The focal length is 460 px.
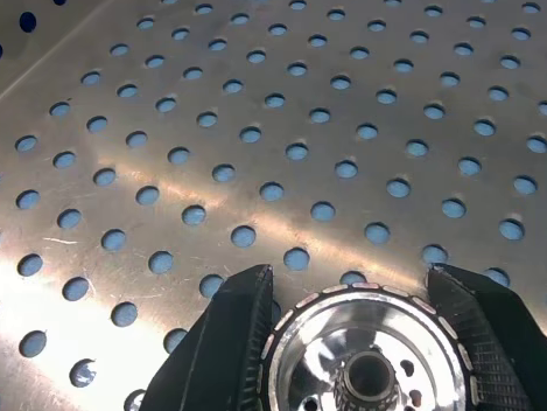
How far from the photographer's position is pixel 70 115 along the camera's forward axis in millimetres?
154

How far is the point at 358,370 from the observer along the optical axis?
80 mm

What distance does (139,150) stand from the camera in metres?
0.143

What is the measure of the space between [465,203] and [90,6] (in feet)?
0.504

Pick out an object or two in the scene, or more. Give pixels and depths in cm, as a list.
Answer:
- shiny metal roller (366, 398): 7.7 cm

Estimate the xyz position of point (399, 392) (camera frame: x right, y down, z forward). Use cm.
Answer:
(2.2, 3.3, 7.8)

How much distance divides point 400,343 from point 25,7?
16.0 centimetres

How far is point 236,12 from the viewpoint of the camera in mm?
178

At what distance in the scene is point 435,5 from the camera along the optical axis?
0.173 meters

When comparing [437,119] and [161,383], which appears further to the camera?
[437,119]

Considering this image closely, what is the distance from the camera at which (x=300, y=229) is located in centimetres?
12.3

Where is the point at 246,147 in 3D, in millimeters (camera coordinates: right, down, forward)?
(-8, -17, 138)

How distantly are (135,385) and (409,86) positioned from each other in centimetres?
11.8

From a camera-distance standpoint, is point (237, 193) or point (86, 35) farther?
point (86, 35)

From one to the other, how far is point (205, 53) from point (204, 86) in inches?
0.68

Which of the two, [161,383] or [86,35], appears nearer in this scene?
[161,383]

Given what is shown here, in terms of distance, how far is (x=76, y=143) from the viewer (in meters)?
0.146

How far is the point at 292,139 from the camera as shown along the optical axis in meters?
0.140
